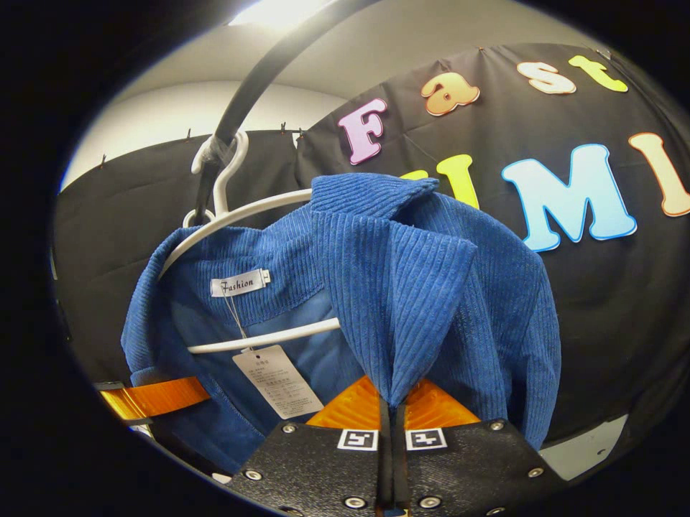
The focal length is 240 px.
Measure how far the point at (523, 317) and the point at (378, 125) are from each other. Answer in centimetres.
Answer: Around 106.8 centimeters.
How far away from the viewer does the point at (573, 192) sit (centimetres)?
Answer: Estimated at 37.0 centimeters.
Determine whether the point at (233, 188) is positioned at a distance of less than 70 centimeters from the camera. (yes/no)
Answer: No
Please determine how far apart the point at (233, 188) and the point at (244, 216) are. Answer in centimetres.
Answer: roughly 112.6 centimeters
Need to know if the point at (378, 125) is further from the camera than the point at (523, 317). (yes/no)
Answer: Yes
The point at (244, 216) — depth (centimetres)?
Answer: About 14.9 centimeters from the camera.
